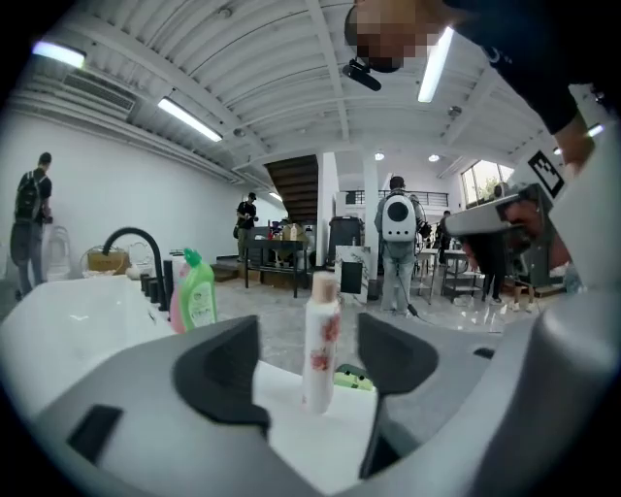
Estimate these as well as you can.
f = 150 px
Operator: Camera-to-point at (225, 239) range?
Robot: 3.9 meters.
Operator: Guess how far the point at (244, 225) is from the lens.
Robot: 3.3 meters.
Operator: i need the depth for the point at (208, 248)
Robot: 3.3 meters.
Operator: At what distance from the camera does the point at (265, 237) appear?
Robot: 2.9 meters.
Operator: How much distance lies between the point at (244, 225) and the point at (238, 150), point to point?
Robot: 1.8 meters.
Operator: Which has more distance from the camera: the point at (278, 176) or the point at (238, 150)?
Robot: The point at (278, 176).
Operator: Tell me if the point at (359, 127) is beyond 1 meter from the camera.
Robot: Yes.
